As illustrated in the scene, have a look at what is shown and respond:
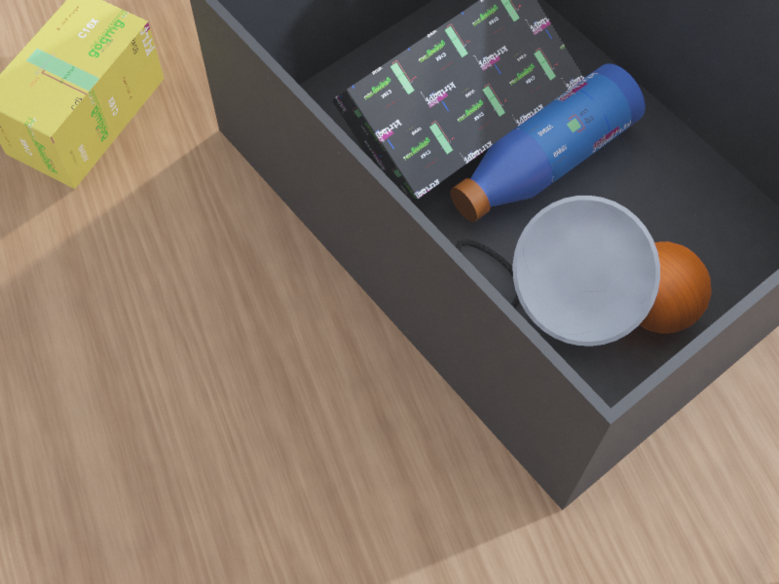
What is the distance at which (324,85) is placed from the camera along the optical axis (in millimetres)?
882

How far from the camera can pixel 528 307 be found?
2.501 ft

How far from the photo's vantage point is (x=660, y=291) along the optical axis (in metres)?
0.733

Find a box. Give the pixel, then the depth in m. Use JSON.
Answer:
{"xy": [76, 88], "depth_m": 0.794}

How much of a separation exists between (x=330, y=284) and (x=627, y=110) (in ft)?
0.862

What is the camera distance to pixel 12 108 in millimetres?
786

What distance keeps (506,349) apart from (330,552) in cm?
19.2

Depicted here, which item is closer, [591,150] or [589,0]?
[591,150]

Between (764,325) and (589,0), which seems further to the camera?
(589,0)

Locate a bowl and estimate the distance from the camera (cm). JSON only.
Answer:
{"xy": [586, 271], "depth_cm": 75.7}

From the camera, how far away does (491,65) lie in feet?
2.624

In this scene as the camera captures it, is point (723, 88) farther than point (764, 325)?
Yes

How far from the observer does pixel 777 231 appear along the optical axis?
823mm

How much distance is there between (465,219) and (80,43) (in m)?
0.320

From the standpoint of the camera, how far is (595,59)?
35.28 inches

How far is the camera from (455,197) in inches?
31.69

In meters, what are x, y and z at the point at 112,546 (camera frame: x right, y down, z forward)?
(-0.183, 0.168, 0.713)

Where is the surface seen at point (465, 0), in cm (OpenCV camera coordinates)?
(6.5, -25.0, 92.4)

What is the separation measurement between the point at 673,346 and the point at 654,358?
0.018 m
